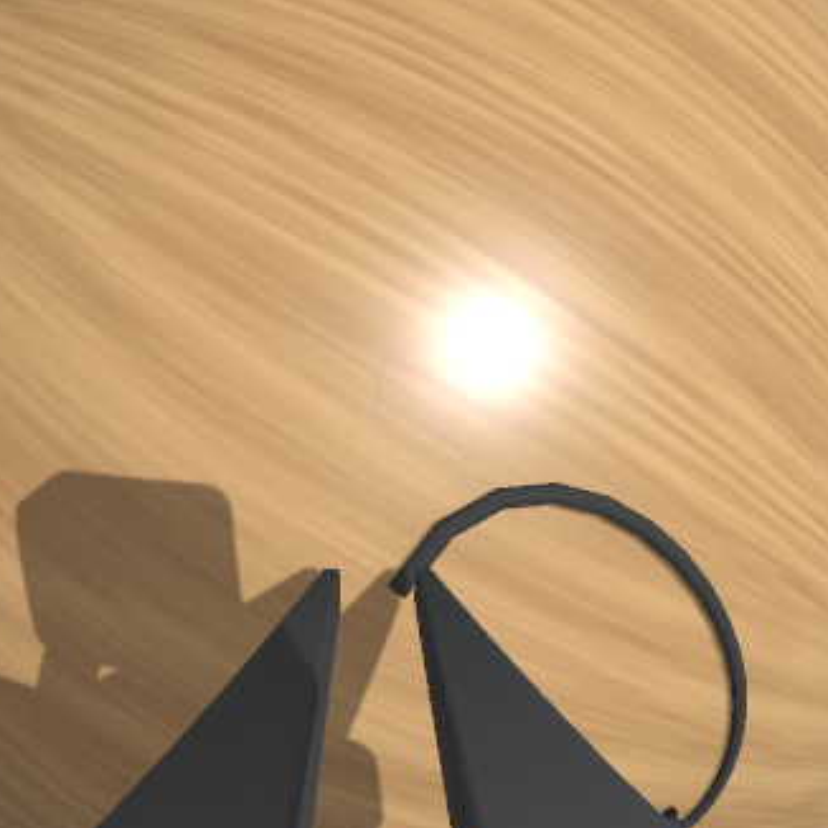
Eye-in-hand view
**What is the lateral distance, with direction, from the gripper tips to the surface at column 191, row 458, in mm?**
51mm to the left.

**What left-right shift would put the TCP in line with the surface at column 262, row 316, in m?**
0.032m to the left.

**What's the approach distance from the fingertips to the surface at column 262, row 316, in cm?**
2.4cm.

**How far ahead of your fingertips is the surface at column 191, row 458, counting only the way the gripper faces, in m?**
0.018m.

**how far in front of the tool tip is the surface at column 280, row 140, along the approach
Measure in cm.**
3.3cm.

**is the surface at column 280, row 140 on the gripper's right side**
No.

